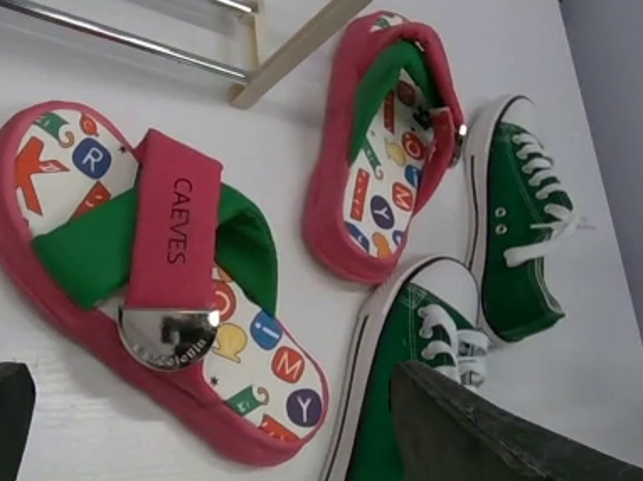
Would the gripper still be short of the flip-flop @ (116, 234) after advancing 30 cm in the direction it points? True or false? false
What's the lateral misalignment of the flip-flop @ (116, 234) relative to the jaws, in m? Best guess: 0.054 m left.
